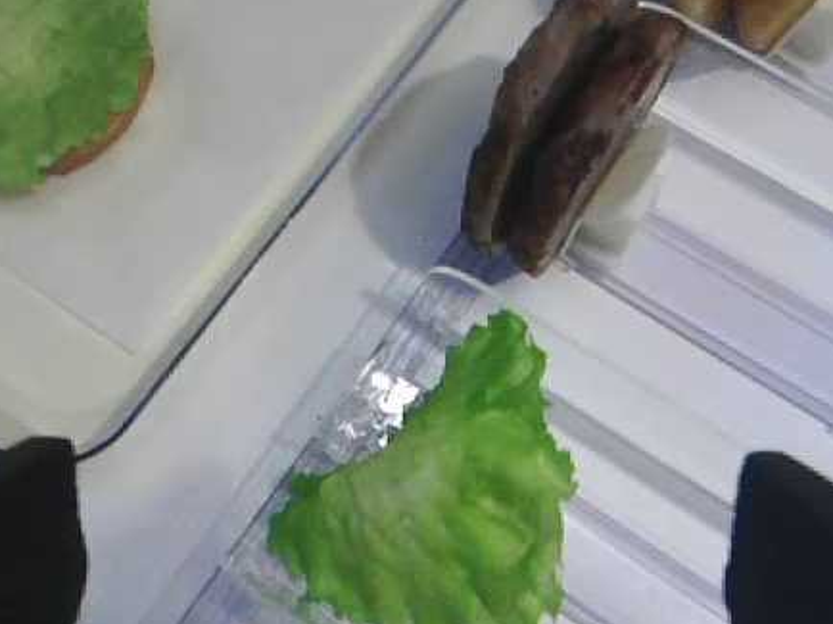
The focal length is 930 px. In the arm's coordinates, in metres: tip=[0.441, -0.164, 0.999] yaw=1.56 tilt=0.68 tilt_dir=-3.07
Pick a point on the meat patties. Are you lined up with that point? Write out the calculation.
Meat patties: pixel (567, 120)
Going straight down, the gripper lands at: (444, 540)
Gap right in the picture ≈ 0.035 m
Gap up in the picture ≈ 0.112 m
Picture right, in the arm's axes = (cos(yaw), sin(yaw)) = (cos(1.56), sin(1.56)) = (0.011, 1.000)
Picture up, in the arm's axes = (-sin(yaw), cos(yaw)) = (-1.000, 0.011)
Move = gap right × picture right + gap up × picture up = 0.035 × (0.011, 1.000) + 0.112 × (-1.000, 0.011) = (-0.112, 0.036) m
New position = tip + move = (0.441, -0.164) + (-0.112, 0.036) = (0.329, -0.128) m
Length of the move = √((-0.112)² + 0.036²) = 0.118 m
Lined up (within 0.02 m)? 0.118 ≥ 0.02, so no
